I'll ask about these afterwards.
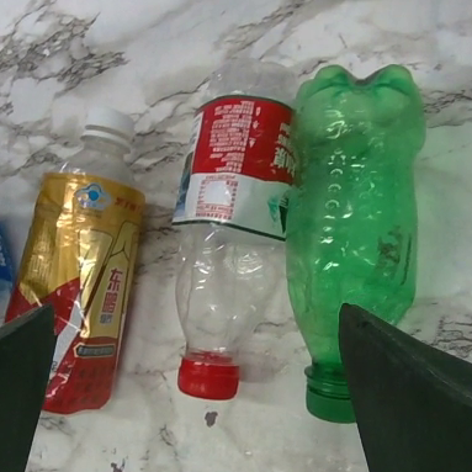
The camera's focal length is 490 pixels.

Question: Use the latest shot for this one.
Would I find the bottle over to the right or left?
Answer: right

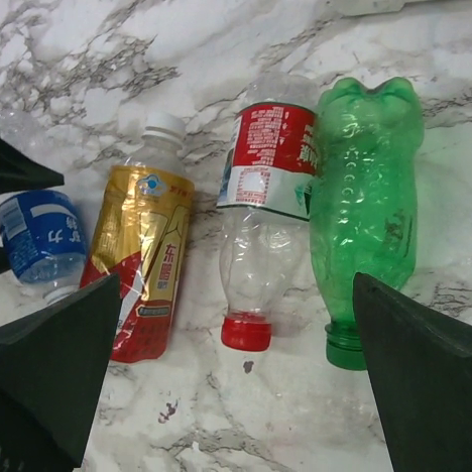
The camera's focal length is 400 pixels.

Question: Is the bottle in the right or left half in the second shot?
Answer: right

